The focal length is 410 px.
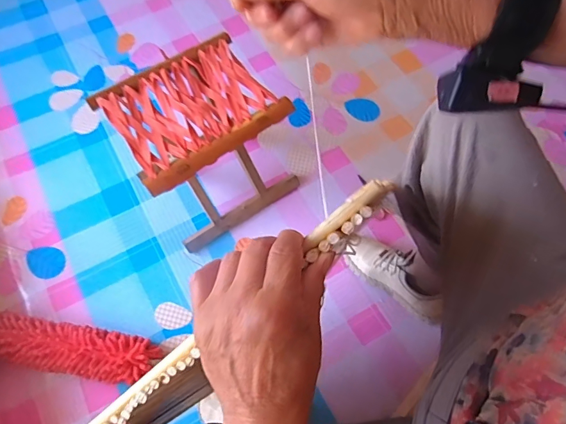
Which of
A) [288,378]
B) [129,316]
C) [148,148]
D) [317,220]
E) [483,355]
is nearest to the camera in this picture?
[288,378]

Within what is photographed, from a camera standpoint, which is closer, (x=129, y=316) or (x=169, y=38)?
(x=129, y=316)

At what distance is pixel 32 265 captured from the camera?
2.813 ft

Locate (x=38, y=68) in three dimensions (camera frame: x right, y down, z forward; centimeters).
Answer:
(-61.6, -35.9, 110.1)

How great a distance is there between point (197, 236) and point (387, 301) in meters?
0.411

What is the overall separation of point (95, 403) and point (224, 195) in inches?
18.98

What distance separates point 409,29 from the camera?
0.958 feet

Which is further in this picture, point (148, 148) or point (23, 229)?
point (23, 229)

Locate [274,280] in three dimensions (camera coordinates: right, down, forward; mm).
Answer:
(-5, 40, 237)

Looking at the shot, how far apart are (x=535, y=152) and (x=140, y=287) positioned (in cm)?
72.6

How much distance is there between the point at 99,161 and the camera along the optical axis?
98.0 cm

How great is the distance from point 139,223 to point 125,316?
200mm

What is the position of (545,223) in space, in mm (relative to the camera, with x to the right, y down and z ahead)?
(277, 13, 421)

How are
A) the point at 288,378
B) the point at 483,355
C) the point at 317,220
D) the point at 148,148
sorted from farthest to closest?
the point at 317,220, the point at 148,148, the point at 483,355, the point at 288,378

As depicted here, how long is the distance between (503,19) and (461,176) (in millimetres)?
211

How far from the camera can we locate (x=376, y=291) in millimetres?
809

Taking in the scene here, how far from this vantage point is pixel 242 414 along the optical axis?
231mm

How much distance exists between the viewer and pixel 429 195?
1.790 ft

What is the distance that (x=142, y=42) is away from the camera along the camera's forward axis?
1145 mm

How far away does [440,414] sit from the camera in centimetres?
35.9

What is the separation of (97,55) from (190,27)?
0.838 ft

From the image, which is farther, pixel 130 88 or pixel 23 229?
pixel 23 229

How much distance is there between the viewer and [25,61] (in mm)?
1114
